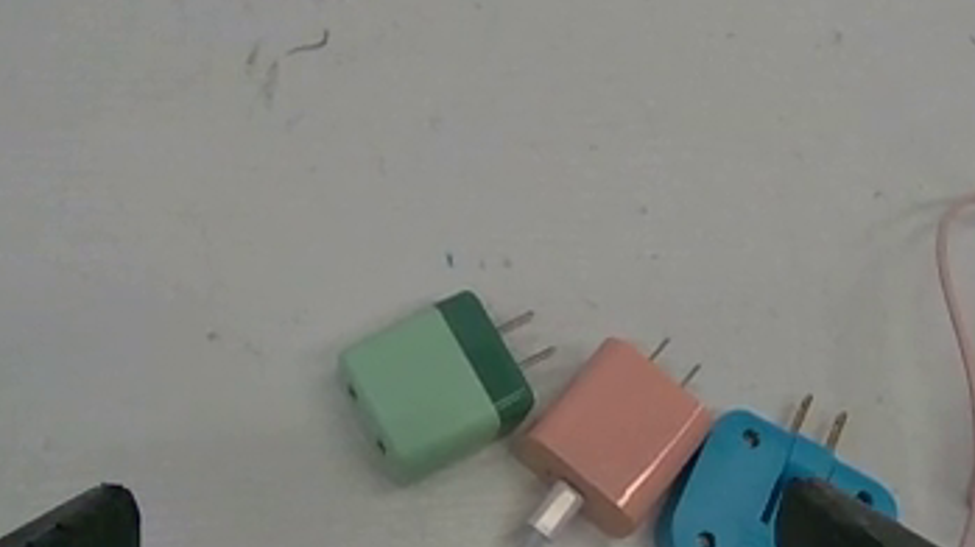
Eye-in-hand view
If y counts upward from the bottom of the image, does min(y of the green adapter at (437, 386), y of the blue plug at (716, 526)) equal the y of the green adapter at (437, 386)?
no

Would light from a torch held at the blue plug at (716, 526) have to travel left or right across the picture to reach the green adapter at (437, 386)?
left

